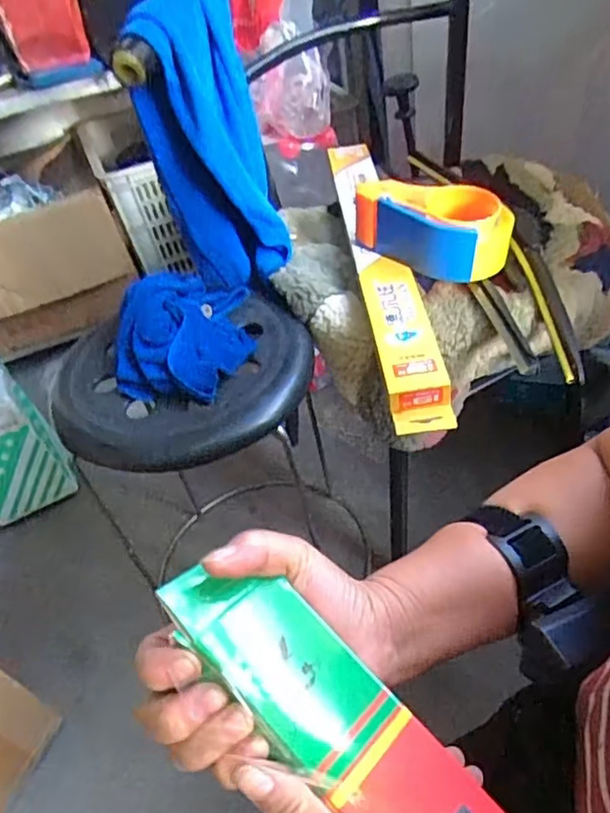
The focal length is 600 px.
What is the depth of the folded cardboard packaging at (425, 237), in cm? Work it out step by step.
Opposite edges: (354, 222), (512, 234)
Physical size ≈ 16.8 cm
Size in pixels = √((512 − 354)² + (234 − 222)²) = 158 px
Distance = focal length × physical size / size in pixels = 600 × 16.8 / 158 = 63.8 cm
